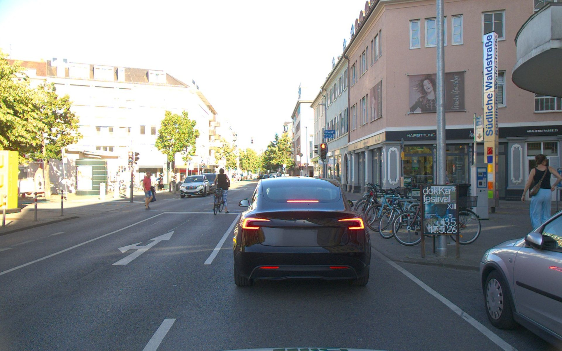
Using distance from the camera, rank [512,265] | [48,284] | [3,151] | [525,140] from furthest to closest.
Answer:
1. [525,140]
2. [3,151]
3. [48,284]
4. [512,265]

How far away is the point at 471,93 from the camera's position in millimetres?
25986

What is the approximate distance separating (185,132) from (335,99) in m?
15.2

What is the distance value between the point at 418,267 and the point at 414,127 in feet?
66.1

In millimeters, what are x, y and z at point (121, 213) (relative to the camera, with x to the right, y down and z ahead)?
(-7076, 1675, 20343)

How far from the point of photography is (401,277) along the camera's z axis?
22.9 feet

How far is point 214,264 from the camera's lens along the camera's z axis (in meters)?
8.05

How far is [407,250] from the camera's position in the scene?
9.41m

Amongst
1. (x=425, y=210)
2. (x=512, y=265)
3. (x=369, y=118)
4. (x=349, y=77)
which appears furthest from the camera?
(x=349, y=77)

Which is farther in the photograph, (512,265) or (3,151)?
(3,151)

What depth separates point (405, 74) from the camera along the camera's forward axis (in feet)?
89.0

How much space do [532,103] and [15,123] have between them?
82.5 ft

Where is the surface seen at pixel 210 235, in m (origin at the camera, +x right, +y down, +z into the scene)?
(-1.87, 1.50, 11.77)

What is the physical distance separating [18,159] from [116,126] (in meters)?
62.7

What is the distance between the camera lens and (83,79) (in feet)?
257

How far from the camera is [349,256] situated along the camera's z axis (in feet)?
18.6

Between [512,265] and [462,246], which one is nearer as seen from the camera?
[512,265]

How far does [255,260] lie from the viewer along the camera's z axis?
572cm

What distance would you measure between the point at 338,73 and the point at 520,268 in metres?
42.6

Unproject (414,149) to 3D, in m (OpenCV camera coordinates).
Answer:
(7.79, -1.36, 28.71)

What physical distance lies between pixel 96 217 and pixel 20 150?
235 inches

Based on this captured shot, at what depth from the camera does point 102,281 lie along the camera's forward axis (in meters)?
6.80

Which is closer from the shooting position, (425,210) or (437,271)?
(437,271)
